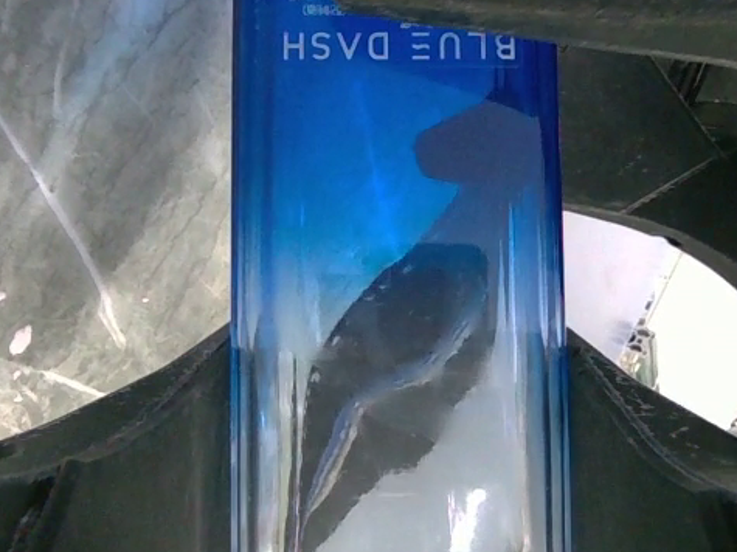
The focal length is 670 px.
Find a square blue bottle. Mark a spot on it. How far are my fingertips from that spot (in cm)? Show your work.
Where the fingertips would meet: at (411, 335), depth: about 14.9 cm
Square blue bottle: at (401, 523), depth: about 11.4 cm
Ahead = object depth - fingertip depth = 11.4 - 14.9 = -3.5 cm
Right of the fingertips: about 0.0 cm
Down from the fingertips: about 2.8 cm
Total distance = sqrt(ahead^2 + right^2 + down^2) = sqrt((-3.5)^2 + 0.0^2 + 2.8^2) = 4.5 cm
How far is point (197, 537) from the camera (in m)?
0.103
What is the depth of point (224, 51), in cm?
20.9
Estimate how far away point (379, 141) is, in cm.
11.8
